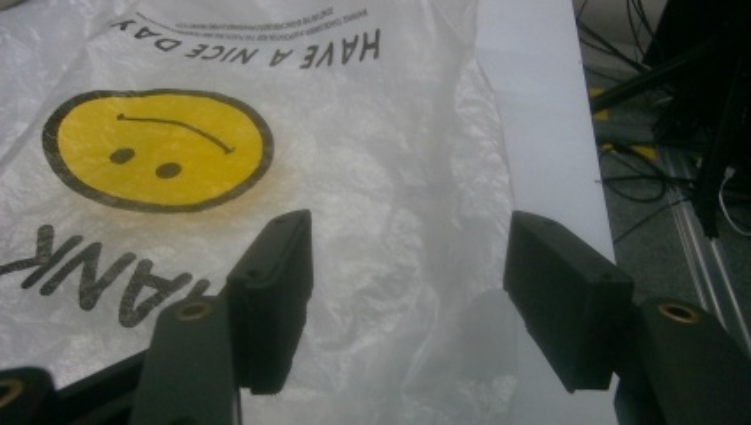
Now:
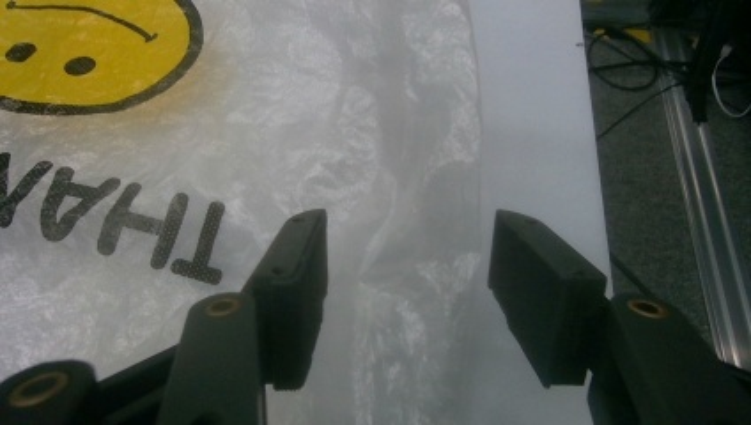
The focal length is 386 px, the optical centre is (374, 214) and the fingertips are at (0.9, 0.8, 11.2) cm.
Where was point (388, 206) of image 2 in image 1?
[431, 321]
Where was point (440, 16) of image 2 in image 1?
[483, 162]
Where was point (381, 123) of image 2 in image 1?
[426, 243]
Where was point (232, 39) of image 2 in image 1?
[299, 158]
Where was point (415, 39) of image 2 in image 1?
[461, 179]
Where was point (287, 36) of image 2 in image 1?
[347, 160]
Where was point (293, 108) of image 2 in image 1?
[347, 223]
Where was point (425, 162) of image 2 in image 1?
[468, 286]
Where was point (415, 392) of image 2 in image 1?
out of view
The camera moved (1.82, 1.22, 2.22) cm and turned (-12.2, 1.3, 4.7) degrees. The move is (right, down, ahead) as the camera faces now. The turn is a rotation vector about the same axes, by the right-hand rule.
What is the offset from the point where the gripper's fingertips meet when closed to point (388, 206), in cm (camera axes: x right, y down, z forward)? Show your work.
In image 1: (431, 321)
Lens distortion: small
Corrected for the turn = (431, 321) rotated by (12.2, -1.3, -4.7) degrees = (425, 232)
Disparity in x = 425 - 388 = 37 px
Pixels from centre = 425 - 374 = 51 px
Depth = (focal length × move right - pixels from centre × move ahead) / disparity = (386 × 1.82 - 51 × 2.22) / 37 = (702.52 - 113.22) / 37 = 589.3 / 37 = 15.9 cm
Right of the camera = (x - centre x) × depth / focal length = (388 - 374) × 15.9 / 386 = 0.6 cm
Down from the camera = (y - centre y) × depth / focal length = (206 - 214) × 15.9 / 386 = -0.3 cm
Offset = (right, down, depth) - fingertips = (0.6, -0.3, 15.9) - (0.9, 0.8, 11.2) = (-0.3, -1.1, 4.7) cm
Between the fingers? no
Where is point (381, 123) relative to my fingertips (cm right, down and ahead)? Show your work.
In image 1: (426, 243)
Lens distortion: small
Corrected for the turn = (426, 243) rotated by (12.2, -1.3, -4.7) degrees = (416, 156)
Disparity in x = 416 - 381 = 35 px
Pixels from centre = 416 - 374 = 42 px
Depth = (focal length × move right - pixels from centre × move ahead) / disparity = (386 × 1.82 - 42 × 2.22) / 35 = (702.52 - 93.24) / 35 = 609.28 / 35 = 17.4 cm
Right of the camera = (x - centre x) × depth / focal length = (381 - 374) × 17.4 / 386 = 0.3 cm
Down from the camera = (y - centre y) × depth / focal length = (123 - 214) × 17.4 / 386 = -4.1 cm
Offset = (right, down, depth) - fingertips = (0.3, -4.1, 17.4) - (0.9, 0.8, 11.2) = (-0.6, -4.9, 6.2) cm
Between the fingers? no
